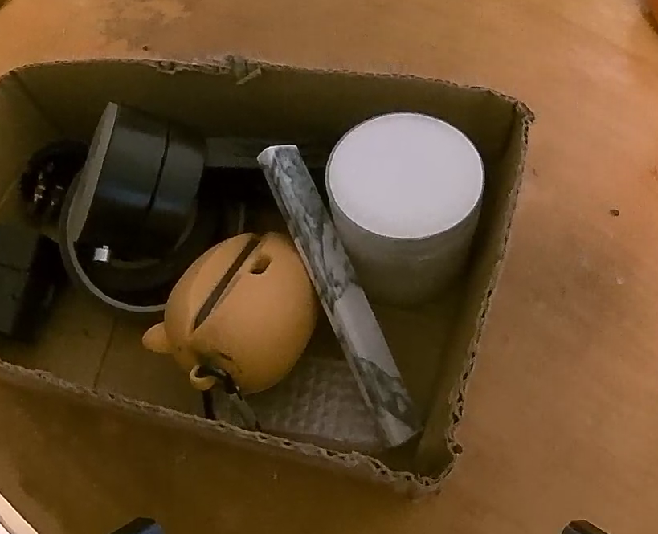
Input: the marbled bar at 341,288 further from lens than the surface at 47,5
Write 1 for yes and 0 for no.
Output: 0
Input: What's the front-to-back distance from the cardboard box at 477,312 to the white-topped cylinder at 405,184, relative to the camera, in centimeters? Say it as you would aloud.
Output: three centimetres
Input: Is the surface at 418,10 less than 66 centimetres from the camera? Write 1 for yes and 0 for no.
Output: 1
Input: If I'm looking through this camera, how far away is the surface at 296,201, in centimeters? Say it as you would aloud.
Output: twenty-two centimetres
Input: Is the surface at 135,429 or the surface at 363,151 the nearer one?
Output: the surface at 363,151
